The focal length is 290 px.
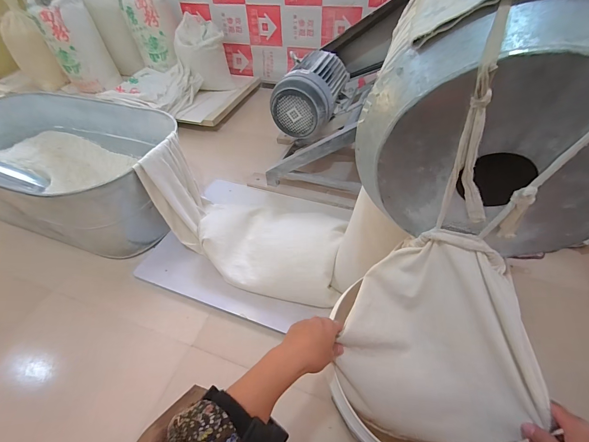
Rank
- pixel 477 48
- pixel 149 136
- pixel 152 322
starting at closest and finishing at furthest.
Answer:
pixel 477 48
pixel 152 322
pixel 149 136

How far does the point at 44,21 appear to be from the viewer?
1735 mm

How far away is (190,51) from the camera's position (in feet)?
6.01

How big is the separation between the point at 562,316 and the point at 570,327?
3.9 centimetres

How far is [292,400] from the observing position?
0.78 metres

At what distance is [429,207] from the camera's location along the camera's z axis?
417mm

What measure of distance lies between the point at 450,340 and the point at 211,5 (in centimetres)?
235.8

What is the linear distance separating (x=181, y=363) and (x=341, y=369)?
2.028 ft

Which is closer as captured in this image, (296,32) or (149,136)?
(149,136)

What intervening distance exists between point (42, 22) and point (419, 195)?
8.063 feet

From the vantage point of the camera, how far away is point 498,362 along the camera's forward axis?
39.7 cm

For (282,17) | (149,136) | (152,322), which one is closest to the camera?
(152,322)

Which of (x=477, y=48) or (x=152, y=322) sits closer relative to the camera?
(x=477, y=48)

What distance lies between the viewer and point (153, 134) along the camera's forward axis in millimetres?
1292

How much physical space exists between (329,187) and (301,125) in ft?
0.93

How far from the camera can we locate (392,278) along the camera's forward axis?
1.554ft

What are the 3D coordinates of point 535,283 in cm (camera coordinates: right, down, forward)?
(93.9, 24.4, 112.0)

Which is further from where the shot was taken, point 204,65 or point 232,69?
point 232,69

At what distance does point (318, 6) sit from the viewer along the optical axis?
5.789 feet

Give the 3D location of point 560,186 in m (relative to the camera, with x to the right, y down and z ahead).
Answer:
(0.305, -0.040, 0.330)

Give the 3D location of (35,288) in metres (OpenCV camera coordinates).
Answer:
(-0.930, 0.243, 1.030)

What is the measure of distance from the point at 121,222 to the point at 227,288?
457 millimetres

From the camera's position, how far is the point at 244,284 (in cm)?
99.4
